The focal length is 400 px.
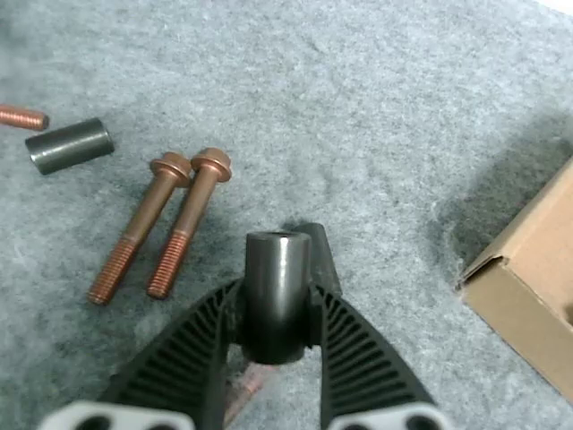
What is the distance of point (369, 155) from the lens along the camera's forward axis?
0.721 ft

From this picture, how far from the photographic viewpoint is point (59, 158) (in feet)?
0.589

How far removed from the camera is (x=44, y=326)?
0.154 metres

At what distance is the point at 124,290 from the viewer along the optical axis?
16.5cm

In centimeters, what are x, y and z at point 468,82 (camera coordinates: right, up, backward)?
(11.2, 8.6, -26.3)

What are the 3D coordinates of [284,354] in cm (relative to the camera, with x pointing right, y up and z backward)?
(-0.3, -4.0, -11.5)

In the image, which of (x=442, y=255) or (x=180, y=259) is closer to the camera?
(x=180, y=259)

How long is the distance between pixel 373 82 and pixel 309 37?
5.3 cm

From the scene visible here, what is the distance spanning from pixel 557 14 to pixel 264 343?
359mm

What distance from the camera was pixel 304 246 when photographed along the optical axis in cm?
12.0

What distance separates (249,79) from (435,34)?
5.57 inches

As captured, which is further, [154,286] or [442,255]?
[442,255]

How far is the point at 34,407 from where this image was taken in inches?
5.54

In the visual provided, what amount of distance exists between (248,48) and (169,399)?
0.215 meters

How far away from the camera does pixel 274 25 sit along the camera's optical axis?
26.1cm

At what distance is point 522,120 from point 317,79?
5.15 inches

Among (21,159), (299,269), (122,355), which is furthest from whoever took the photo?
(21,159)

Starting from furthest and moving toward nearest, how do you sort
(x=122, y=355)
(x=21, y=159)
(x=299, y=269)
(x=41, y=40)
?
(x=41, y=40)
(x=21, y=159)
(x=122, y=355)
(x=299, y=269)

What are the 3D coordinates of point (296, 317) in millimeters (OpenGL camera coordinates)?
(0, -30, -117)

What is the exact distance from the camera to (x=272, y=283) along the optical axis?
11.5 centimetres

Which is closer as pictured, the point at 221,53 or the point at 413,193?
the point at 413,193

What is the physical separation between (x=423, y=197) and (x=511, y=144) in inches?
2.95

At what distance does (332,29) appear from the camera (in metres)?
0.268
